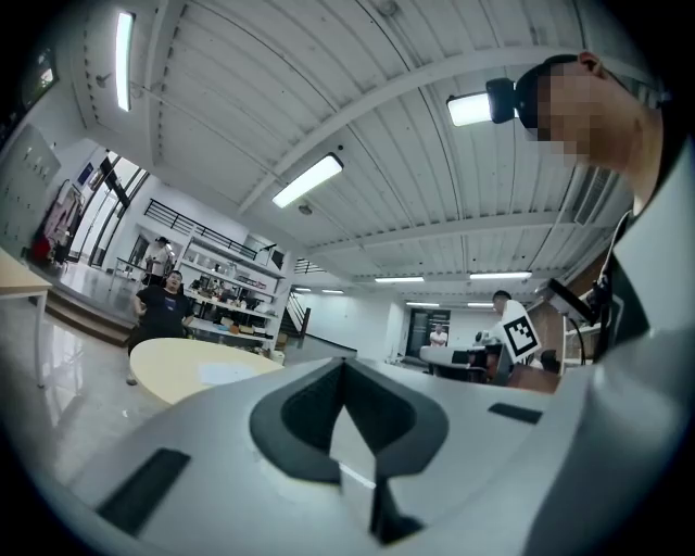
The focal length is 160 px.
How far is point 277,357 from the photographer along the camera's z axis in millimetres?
2519

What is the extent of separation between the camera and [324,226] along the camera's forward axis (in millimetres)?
3053

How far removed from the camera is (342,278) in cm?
507.9

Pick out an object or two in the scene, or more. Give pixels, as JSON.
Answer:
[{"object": "round table", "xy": [190, 366]}]

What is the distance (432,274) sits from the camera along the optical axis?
3961mm

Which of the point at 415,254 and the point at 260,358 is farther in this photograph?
the point at 415,254

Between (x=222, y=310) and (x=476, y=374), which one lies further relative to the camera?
(x=222, y=310)

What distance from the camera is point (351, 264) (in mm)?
4614

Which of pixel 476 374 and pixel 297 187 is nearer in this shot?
pixel 476 374

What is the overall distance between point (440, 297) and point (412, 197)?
440.1 cm

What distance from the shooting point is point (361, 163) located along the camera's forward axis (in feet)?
5.281

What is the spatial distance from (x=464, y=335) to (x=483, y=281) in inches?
94.57

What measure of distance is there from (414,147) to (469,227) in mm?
1346

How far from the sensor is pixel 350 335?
5.741 m

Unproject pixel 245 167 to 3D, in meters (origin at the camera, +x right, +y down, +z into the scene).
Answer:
(-1.396, -1.563, 1.853)

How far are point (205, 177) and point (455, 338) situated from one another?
8028 millimetres

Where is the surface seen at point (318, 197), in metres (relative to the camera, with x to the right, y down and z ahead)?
(-0.392, -1.217, 2.296)

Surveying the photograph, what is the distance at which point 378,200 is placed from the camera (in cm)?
211.5
